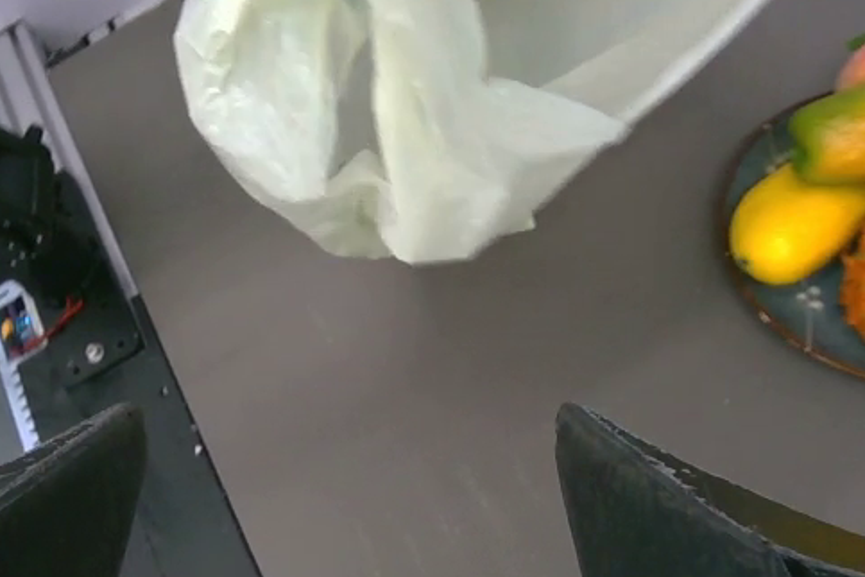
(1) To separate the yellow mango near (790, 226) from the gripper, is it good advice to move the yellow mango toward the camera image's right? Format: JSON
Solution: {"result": "yes"}
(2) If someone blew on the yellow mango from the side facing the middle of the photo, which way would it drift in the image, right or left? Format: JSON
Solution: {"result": "right"}
